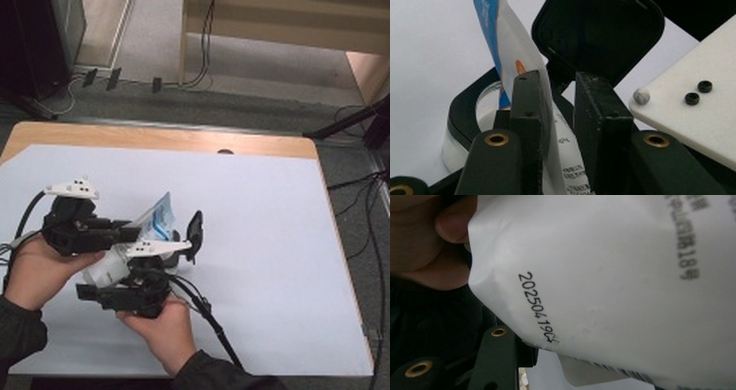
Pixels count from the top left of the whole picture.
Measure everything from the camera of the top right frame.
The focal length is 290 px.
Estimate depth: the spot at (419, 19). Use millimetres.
The range from the camera to the spot at (419, 19) is 294 mm.

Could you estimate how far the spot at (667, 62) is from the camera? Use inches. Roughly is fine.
The distance between the lens and the spot at (667, 62) is 17 in.

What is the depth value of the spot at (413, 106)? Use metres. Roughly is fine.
The range from the camera to the spot at (413, 106) is 0.24 m.

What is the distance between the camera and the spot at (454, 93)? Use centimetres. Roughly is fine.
The camera is separated from the spot at (454, 93) by 26 cm.

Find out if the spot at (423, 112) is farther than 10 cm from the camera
yep

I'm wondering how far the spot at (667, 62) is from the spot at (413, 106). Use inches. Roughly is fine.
Straight-line distance, the spot at (413, 106) to the spot at (667, 62): 13 in.

